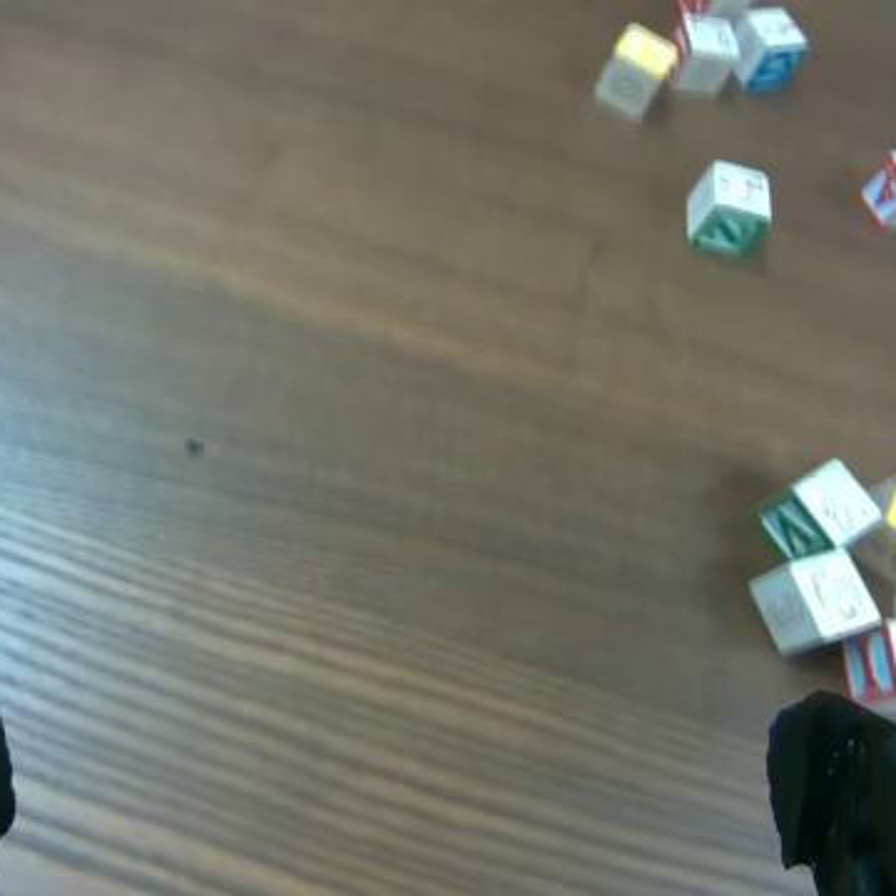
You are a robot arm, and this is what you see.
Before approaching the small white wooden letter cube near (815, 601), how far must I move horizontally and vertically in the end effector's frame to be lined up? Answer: 157 mm right, then 115 mm down
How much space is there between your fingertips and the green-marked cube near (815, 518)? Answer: ~283 mm
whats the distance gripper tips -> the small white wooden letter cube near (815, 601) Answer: ~265 mm
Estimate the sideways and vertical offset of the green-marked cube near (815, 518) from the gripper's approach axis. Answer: 166 mm right, then 95 mm down
